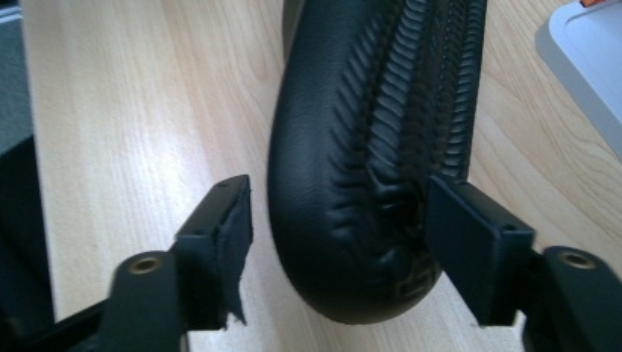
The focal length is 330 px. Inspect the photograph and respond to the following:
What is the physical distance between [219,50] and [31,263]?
175 millimetres

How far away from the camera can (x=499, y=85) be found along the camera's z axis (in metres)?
0.190

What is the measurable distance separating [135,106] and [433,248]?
172 mm

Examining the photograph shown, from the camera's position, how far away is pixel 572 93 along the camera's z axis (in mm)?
187

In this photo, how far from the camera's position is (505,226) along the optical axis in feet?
0.223

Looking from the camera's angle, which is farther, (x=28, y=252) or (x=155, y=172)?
(x=28, y=252)

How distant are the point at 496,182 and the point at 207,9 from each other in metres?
0.199

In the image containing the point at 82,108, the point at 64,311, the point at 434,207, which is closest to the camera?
the point at 434,207

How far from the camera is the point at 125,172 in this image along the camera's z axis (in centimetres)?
17.1

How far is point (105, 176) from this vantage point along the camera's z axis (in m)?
0.170

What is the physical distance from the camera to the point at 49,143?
0.578ft

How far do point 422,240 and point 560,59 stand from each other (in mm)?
168

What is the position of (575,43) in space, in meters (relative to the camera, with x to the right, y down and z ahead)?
(0.152, -0.076, 0.187)

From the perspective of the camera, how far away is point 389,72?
9.0cm

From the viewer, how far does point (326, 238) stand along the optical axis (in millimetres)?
96

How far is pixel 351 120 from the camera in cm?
8.7

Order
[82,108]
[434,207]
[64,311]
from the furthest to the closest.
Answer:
1. [82,108]
2. [64,311]
3. [434,207]

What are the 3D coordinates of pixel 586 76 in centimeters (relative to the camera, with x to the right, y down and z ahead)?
(15.2, -5.5, 18.0)

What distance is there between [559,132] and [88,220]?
25.2 centimetres

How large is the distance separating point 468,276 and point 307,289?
0.046m

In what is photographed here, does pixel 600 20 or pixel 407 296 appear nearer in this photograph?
pixel 407 296

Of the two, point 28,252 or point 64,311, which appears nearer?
point 64,311

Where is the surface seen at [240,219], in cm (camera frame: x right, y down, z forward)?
(-1.8, 1.1, 8.6)
